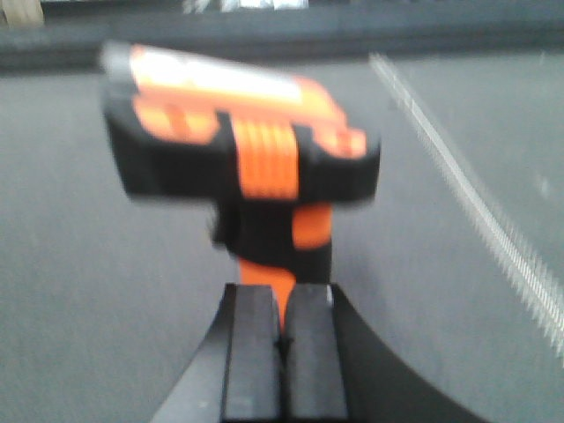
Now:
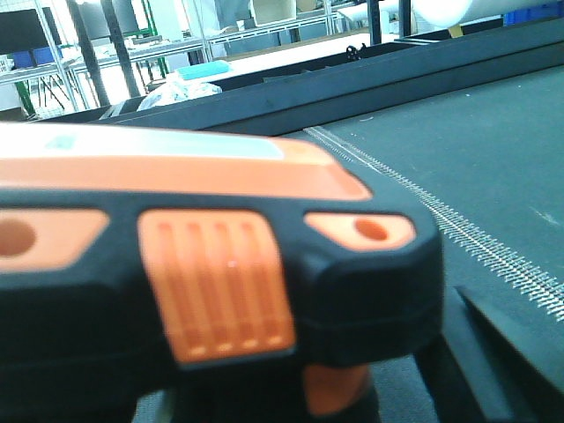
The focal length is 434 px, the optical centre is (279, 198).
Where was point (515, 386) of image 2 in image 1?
on the gripper
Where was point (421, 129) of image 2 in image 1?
[479, 83]
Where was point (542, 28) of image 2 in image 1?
out of view
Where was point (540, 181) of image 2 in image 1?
[557, 155]
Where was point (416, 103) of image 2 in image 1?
[488, 56]
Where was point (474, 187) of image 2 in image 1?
[496, 147]
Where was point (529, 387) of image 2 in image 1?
on the gripper
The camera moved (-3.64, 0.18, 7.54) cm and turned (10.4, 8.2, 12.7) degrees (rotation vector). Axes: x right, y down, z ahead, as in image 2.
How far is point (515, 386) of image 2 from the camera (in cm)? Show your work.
Match in image 1: it moves with the camera, so can't triangulate
Estimated depth: about 7.7 cm
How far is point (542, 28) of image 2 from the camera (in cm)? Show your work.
Match in image 1: out of view, so can't triangulate
Estimated depth: about 76.8 cm
